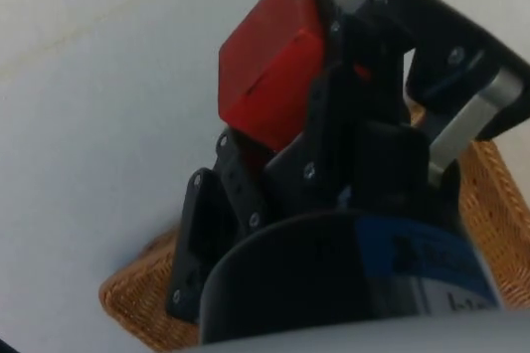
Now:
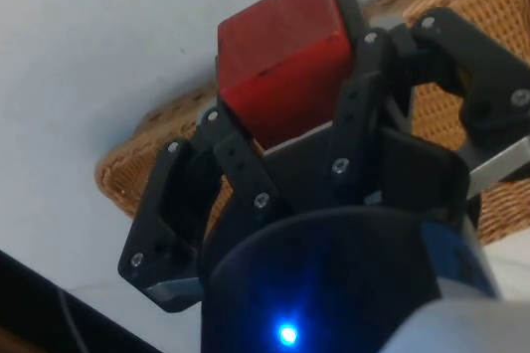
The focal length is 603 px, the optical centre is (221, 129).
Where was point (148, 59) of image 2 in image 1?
[145, 197]
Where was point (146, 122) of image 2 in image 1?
[145, 250]
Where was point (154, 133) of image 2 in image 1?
[144, 261]
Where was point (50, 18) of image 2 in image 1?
[65, 168]
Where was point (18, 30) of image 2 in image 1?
[41, 177]
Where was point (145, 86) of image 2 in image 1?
[144, 219]
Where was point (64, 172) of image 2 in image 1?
[83, 293]
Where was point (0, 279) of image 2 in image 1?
out of view
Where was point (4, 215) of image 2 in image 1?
[36, 332]
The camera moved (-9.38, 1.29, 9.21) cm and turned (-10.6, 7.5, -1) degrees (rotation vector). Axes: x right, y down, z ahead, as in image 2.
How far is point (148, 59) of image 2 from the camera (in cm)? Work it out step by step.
Match in image 1: (145, 197)
Lens distortion: small
With the camera's turn undone = (145, 197) rotated by (10.6, -7.5, 1) degrees = (63, 83)
Parallax in x = 63 - 148 = -85 px
Pixels from centre = 63 - 221 = -158 px
Depth = (focal length * move right - pixels from centre * move ahead) / parallax = (603 * (-9.38) - (-158) * 9.21) / (-85) = (-5656.14 - (-1455.18)) / (-85) = -4200.96 / (-85) = 49.4 cm
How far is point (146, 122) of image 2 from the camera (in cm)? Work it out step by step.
Match in image 1: (145, 250)
Lens distortion: small
With the camera's turn undone = (145, 250) rotated by (10.6, -7.5, 1) degrees = (64, 136)
Parallax in x = 64 - 146 = -82 px
Pixels from centre = 64 - 221 = -157 px
Depth = (focal length * move right - pixels from centre * move ahead) / parallax = (603 * (-9.38) - (-157) * 9.21) / (-82) = (-5656.14 - (-1445.97)) / (-82) = -4210.17 / (-82) = 51.3 cm
